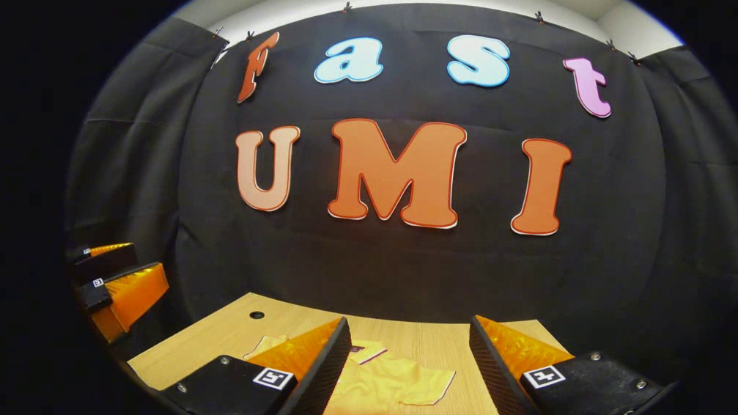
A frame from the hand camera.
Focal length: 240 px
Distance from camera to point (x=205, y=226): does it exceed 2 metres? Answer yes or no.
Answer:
no
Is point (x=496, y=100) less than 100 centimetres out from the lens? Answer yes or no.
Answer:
yes
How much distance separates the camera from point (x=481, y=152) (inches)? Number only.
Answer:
22
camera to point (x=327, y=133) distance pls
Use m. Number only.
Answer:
0.65
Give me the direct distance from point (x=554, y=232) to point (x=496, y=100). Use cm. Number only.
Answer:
47
